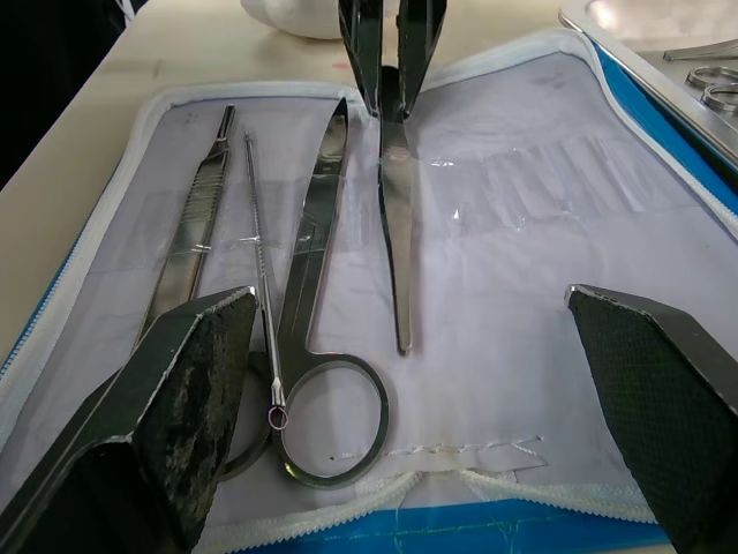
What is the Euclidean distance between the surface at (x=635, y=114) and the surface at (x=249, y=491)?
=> My estimate is 0.165 m.
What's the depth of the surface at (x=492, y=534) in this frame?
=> Roughly 0.074 m from the viewpoint.
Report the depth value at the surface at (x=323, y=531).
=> Its depth is about 0.076 m.
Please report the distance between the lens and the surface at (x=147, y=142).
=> It's 0.170 m away.
